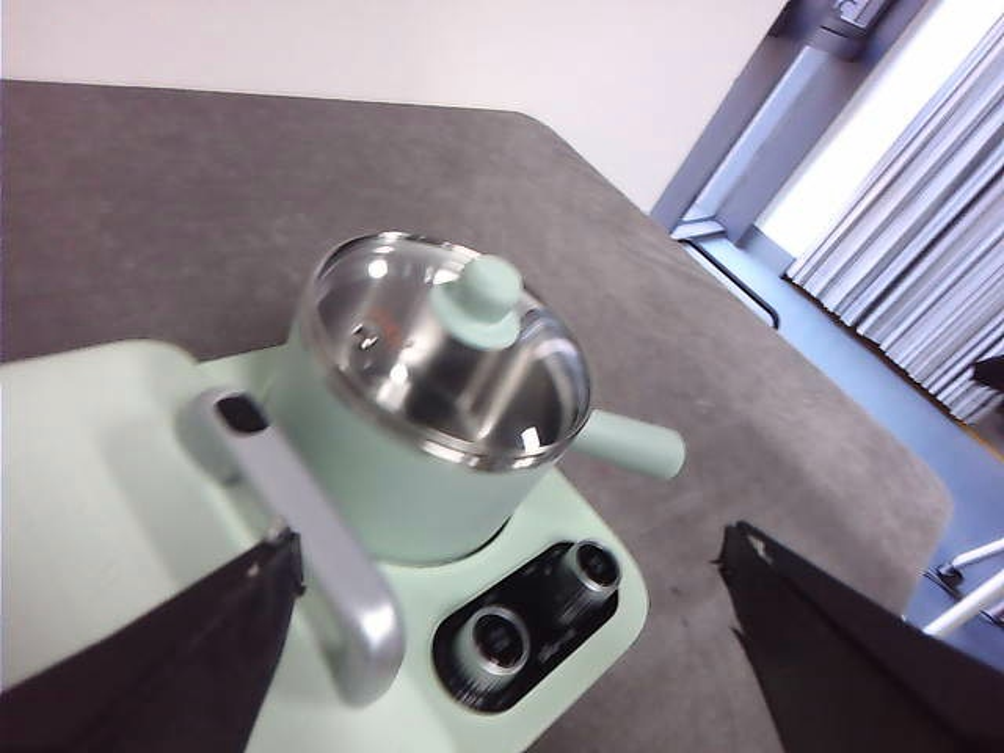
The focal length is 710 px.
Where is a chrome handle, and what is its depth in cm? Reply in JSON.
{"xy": [225, 427], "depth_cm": 28.5}
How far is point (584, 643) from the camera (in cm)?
37.9
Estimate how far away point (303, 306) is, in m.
0.335
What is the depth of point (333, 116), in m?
0.798
